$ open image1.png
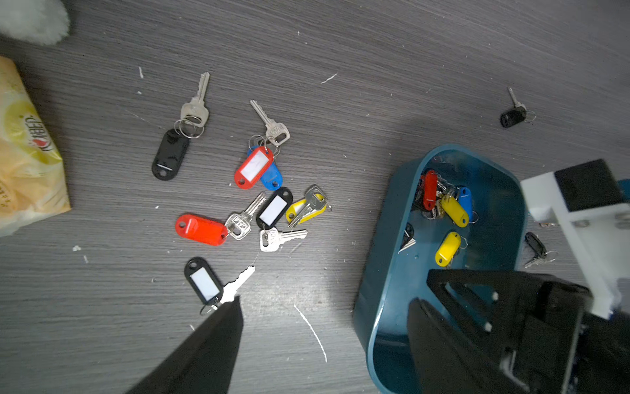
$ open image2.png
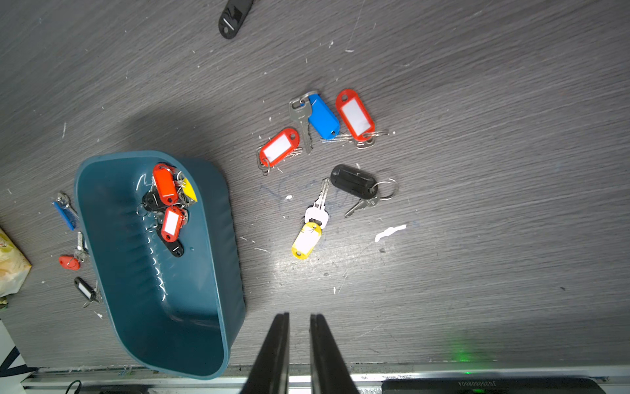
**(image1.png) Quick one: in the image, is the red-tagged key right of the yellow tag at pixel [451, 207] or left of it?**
left

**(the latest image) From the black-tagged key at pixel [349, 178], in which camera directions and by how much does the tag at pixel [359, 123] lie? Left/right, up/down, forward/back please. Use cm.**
right 0.7 centimetres / up 4.7 centimetres / back 1.5 centimetres

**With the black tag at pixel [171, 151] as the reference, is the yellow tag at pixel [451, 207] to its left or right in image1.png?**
right

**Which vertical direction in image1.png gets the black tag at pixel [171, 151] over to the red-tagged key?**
down

